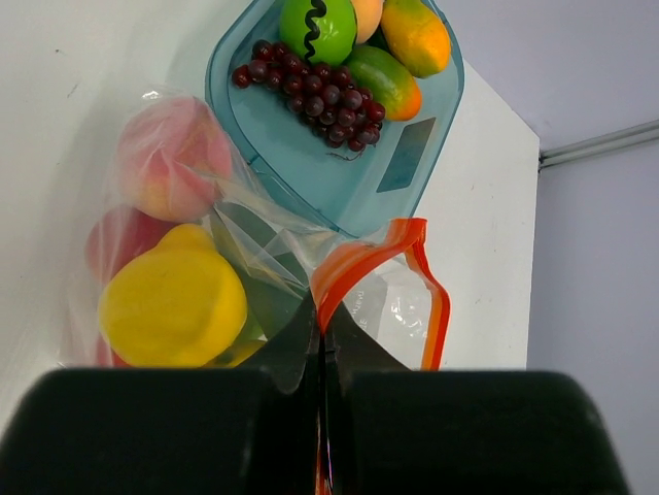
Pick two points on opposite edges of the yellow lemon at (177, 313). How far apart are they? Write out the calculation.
Real span ≈ 6.8 cm
Opposite edges: (135, 259), (212, 358)
Span in pixels = √((212 - 135)² + (358 - 259)²) = 125 px
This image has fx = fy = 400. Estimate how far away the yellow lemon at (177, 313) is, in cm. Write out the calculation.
Distance from the camera = focal length × real span / span in pixels = 400 × 6.8 / 125 = 21.8 cm
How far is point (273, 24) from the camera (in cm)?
41.4
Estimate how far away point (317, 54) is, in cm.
41.5
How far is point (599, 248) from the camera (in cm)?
77.3
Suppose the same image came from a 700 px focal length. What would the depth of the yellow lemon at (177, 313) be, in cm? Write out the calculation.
Distance from the camera = focal length × real span / span in pixels = 700 × 6.8 / 125 = 38.1 cm
